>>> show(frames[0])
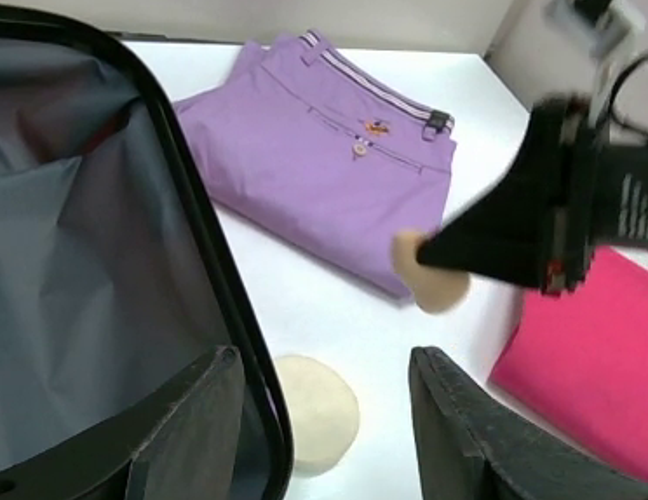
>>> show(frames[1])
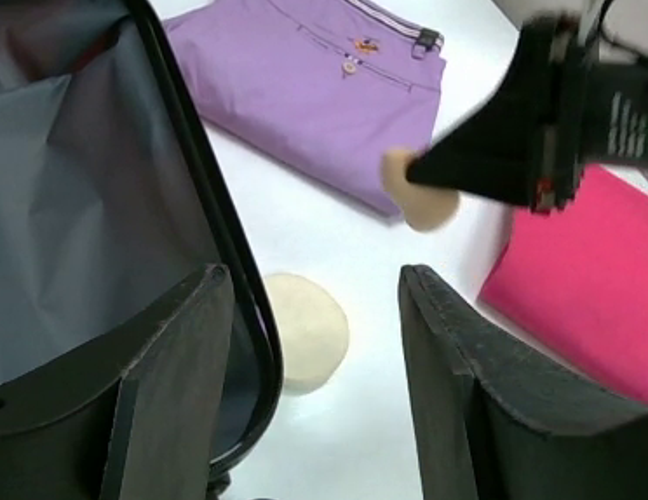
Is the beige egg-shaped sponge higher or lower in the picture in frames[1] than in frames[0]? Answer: higher
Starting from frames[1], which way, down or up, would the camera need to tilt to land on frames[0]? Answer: up
